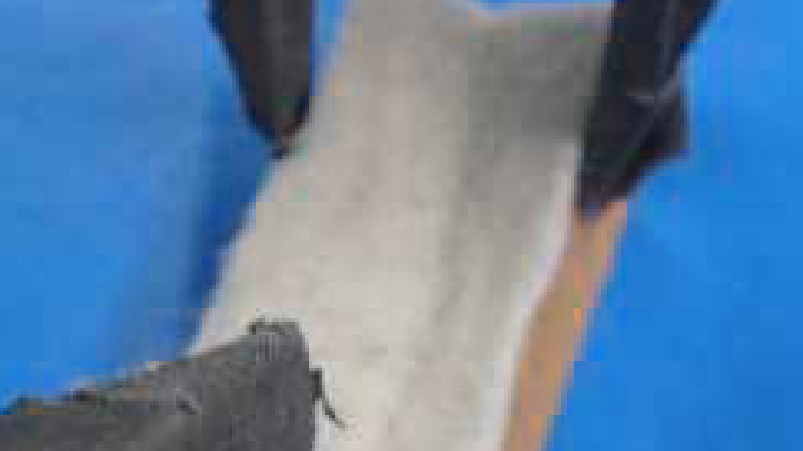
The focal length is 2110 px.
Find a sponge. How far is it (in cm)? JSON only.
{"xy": [419, 233], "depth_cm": 34.6}
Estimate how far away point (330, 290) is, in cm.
33.7
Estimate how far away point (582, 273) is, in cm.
36.0
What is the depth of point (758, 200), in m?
0.390
